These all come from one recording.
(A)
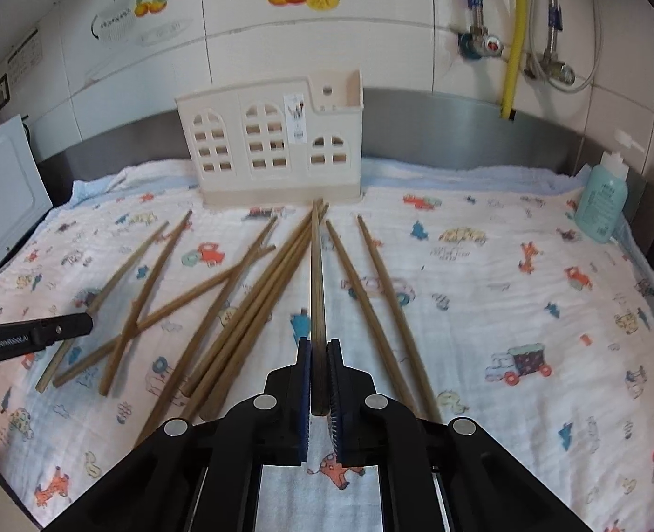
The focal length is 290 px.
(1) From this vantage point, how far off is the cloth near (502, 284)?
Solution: About 8.4 inches.
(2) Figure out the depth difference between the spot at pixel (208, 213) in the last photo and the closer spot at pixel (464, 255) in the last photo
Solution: About 2.8 inches.
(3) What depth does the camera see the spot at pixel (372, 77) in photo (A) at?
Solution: About 13.6 inches.
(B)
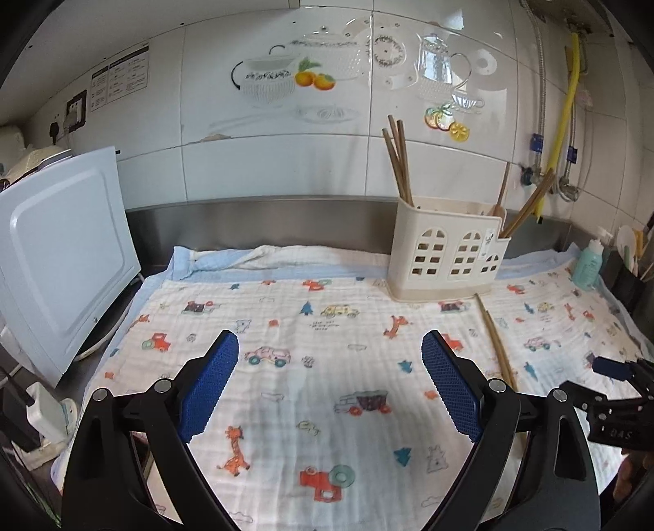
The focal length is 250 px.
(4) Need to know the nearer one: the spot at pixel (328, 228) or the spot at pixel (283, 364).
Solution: The spot at pixel (283, 364).
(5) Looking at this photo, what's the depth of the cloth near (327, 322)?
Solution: About 12.5 inches.
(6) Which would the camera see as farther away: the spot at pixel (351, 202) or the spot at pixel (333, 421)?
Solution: The spot at pixel (351, 202).
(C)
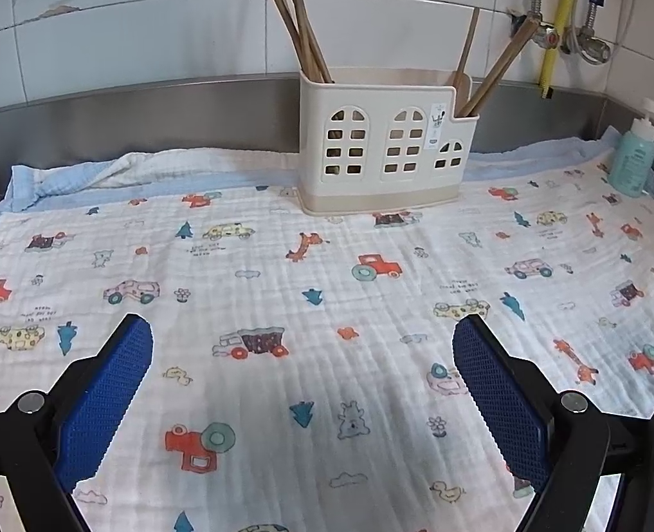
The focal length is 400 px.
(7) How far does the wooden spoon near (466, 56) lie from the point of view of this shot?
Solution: About 15.4 inches.
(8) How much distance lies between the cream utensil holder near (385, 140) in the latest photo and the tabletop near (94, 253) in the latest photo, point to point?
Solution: About 12.1 inches.
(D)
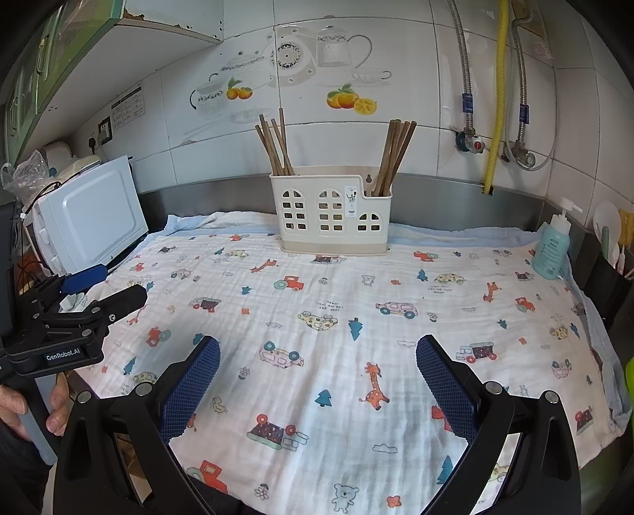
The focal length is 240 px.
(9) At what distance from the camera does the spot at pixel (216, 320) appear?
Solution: About 12.2 inches.
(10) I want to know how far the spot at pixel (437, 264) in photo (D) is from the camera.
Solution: About 15.0 inches.
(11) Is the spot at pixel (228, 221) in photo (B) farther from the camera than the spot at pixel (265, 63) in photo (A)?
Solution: Yes.
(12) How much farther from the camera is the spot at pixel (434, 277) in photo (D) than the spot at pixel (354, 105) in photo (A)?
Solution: 3.1 inches.
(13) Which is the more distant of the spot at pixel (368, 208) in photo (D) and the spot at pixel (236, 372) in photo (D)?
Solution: The spot at pixel (368, 208) in photo (D).
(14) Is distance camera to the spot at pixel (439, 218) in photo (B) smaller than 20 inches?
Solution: Yes.
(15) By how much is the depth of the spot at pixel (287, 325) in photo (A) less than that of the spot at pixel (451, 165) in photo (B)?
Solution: 8.8 inches.
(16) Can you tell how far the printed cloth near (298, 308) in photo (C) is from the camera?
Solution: About 12.4 inches.
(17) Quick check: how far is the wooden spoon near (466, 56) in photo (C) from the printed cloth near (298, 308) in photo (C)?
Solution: About 13.2 inches.
